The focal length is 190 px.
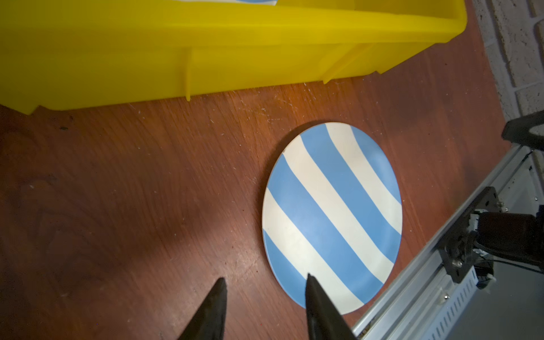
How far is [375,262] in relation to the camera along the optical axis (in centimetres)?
24.2

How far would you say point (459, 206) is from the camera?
34.1 centimetres

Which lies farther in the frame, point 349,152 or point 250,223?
point 349,152

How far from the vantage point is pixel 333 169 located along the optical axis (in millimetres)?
226

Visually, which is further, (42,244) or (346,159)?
(346,159)

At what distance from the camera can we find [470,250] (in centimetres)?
31.0

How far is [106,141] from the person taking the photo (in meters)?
0.149

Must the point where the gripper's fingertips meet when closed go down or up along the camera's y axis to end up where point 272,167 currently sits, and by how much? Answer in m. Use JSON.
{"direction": "up", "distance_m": 0.061}

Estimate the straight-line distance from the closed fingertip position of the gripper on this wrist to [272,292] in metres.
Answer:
0.115

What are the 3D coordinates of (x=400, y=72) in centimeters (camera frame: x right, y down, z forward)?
(20.8, -15.2, 29.9)

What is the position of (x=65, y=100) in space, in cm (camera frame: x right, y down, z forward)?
(-13.2, -4.7, 12.5)

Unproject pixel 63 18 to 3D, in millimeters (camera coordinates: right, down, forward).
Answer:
(-71, -52, 67)

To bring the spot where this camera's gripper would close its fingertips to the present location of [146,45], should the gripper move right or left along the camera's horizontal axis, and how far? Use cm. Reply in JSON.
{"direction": "left", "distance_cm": 5.2}

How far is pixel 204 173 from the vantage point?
17.6cm

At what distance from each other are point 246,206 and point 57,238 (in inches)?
5.47

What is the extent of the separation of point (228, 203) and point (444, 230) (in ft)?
1.199

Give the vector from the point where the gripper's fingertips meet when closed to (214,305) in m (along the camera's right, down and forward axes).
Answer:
(-0.020, -0.004, -0.020)

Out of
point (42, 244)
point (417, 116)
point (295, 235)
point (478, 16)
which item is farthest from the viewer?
point (478, 16)

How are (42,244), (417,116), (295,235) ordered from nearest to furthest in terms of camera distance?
(42,244) < (295,235) < (417,116)

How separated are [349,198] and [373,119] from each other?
4.57 inches

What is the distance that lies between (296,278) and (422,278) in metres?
0.226

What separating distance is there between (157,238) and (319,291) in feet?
0.450

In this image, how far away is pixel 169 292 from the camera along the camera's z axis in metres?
0.159

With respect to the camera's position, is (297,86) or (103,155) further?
(297,86)

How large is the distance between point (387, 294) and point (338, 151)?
0.194 metres

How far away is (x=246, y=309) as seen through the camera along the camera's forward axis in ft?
0.600

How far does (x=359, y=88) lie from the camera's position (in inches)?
10.26
